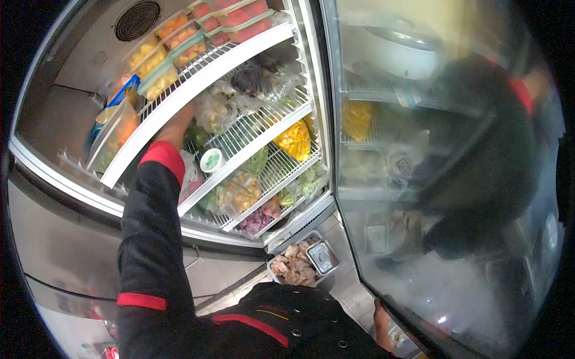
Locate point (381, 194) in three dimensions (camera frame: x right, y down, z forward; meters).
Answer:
(0.678, 0.107, 1.243)

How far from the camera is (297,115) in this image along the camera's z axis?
0.512 meters

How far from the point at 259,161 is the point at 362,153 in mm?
591

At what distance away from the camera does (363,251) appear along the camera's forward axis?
1.293 meters

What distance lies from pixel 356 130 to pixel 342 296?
1.242 meters

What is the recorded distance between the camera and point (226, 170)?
487mm

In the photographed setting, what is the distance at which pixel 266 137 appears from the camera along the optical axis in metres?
0.515

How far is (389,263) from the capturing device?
121.5cm

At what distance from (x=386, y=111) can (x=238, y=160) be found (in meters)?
0.922

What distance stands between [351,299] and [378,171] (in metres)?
1.054

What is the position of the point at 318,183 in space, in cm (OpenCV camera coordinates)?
(15.2, 1.8, 98.0)

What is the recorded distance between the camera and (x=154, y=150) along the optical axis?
0.960 feet

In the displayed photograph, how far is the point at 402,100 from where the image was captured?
86.3cm

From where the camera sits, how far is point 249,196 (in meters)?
0.741

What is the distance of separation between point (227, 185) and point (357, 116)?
0.637 m

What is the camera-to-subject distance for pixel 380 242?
1292mm

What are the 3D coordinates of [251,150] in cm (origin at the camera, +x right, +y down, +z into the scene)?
(-11.0, -8.4, 51.0)
